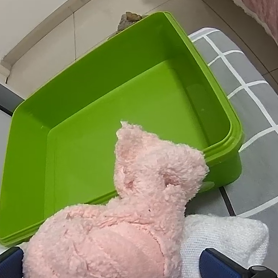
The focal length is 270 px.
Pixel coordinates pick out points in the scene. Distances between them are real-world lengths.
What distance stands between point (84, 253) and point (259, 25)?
0.816 meters

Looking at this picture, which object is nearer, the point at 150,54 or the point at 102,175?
the point at 102,175

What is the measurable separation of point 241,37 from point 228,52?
1.703ft

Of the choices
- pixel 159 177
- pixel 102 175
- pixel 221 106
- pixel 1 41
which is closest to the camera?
pixel 159 177

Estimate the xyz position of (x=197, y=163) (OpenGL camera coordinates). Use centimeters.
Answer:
(3.6, -1.4, -16.4)

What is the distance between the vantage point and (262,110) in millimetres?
231

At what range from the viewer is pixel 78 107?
375mm

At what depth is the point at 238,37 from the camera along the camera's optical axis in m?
0.727

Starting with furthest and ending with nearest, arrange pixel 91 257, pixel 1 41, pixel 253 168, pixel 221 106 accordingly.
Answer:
pixel 1 41
pixel 253 168
pixel 221 106
pixel 91 257

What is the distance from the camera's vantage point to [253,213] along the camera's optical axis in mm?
192

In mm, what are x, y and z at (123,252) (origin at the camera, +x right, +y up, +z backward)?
(-7, -53, -117)

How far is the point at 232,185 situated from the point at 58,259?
0.509ft

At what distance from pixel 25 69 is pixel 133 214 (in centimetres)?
152.7

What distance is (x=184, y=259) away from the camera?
145 mm

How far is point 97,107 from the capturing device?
1.194 ft

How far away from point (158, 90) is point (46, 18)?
4.770ft

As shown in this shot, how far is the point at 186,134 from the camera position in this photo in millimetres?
270

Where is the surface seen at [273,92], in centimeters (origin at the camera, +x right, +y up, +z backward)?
(13.3, 5.1, -24.1)

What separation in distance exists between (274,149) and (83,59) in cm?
24.0

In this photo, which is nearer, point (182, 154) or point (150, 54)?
point (182, 154)

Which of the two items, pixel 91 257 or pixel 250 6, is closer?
pixel 91 257

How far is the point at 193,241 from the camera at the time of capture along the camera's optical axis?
0.151m

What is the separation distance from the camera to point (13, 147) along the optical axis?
1.067 feet
